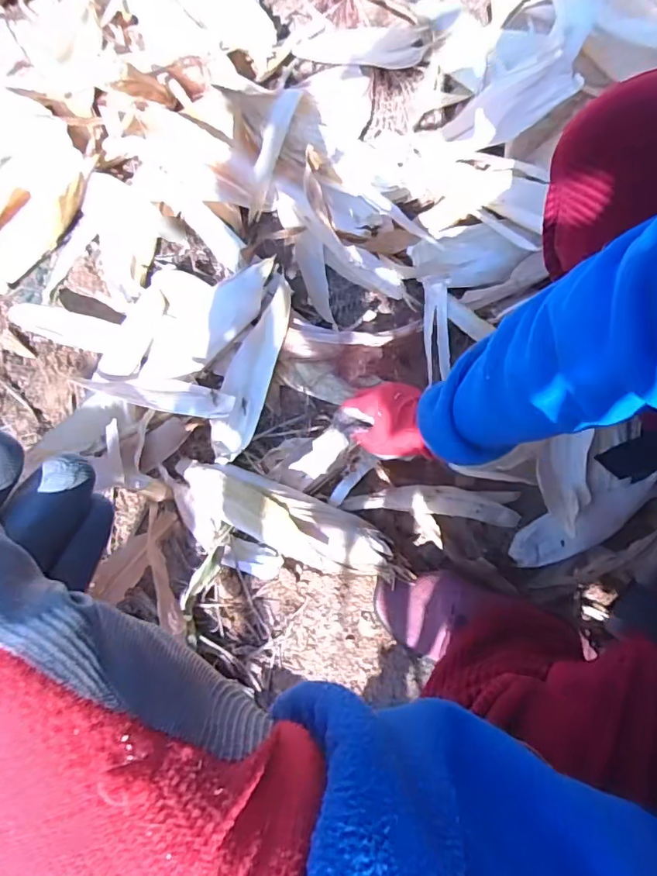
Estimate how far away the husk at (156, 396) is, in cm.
66.5
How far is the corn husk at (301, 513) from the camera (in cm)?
61.5
